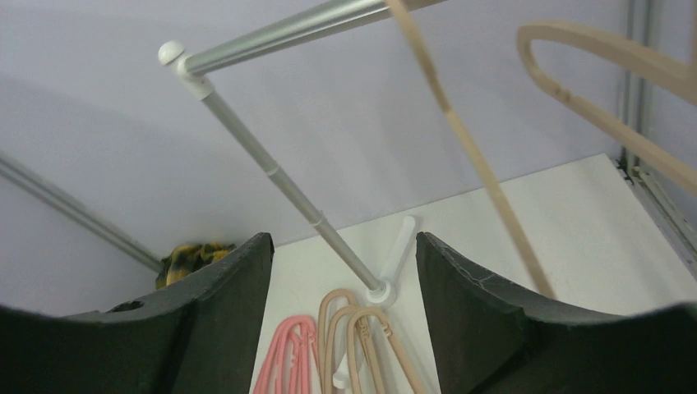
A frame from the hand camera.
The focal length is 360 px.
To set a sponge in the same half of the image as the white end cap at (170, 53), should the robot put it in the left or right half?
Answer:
Left
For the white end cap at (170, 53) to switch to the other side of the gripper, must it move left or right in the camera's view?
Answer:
Right
